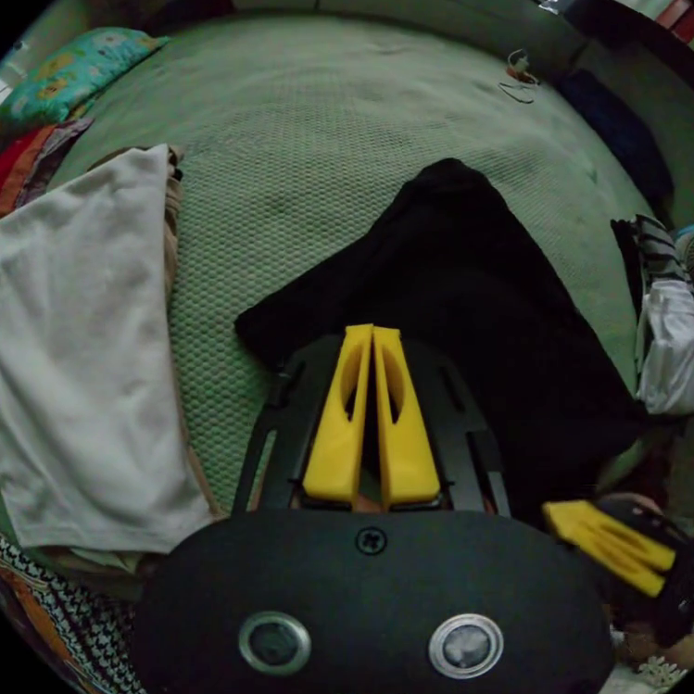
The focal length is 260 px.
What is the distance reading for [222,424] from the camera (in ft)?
0.796

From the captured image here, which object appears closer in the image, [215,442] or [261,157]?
[215,442]

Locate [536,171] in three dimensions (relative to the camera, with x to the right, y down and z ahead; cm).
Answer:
(40.5, -39.0, 39.3)

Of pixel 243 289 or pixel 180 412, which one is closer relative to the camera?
pixel 180 412

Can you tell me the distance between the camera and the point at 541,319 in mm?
294

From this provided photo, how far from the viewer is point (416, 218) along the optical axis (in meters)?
0.289

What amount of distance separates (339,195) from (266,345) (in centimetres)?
21.0

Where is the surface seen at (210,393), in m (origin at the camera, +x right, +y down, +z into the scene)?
(-0.138, 0.046, 0.243)

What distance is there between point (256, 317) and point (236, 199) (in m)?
0.162

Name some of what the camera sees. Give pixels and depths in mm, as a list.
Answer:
- green bedspread [317,133]: 322 mm

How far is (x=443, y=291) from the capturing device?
0.281 meters

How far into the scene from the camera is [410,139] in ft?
1.143

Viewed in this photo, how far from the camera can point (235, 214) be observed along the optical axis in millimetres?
275

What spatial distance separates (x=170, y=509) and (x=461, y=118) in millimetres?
784

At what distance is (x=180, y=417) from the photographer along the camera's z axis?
0.669 ft

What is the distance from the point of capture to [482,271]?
0.972 feet

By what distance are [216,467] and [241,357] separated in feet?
0.387

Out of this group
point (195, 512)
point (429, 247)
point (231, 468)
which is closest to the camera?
point (195, 512)
